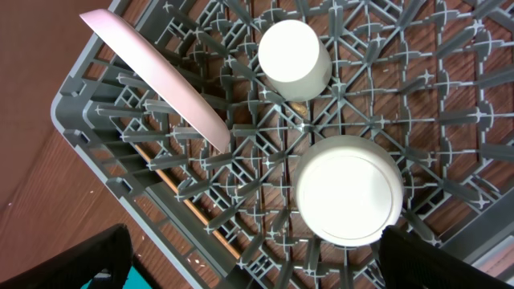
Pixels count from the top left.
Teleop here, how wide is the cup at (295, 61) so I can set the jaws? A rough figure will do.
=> 6cm, roughly.
